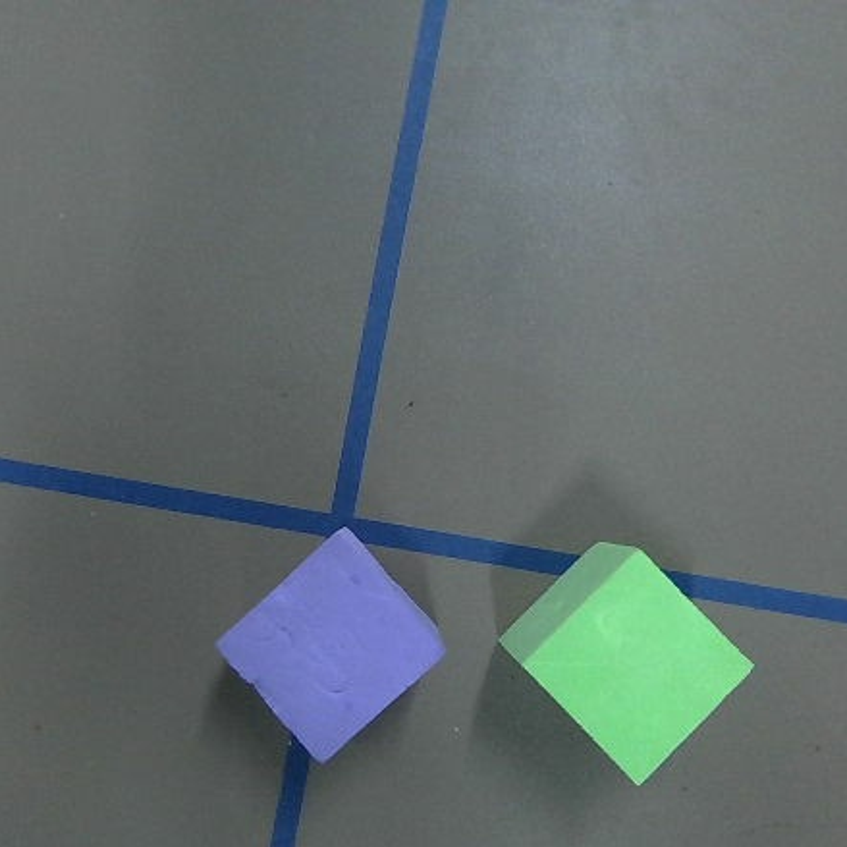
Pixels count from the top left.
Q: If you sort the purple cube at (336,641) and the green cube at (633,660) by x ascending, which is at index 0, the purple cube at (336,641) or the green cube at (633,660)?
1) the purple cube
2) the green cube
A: 1
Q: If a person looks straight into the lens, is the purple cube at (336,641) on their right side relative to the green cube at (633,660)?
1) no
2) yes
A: 2
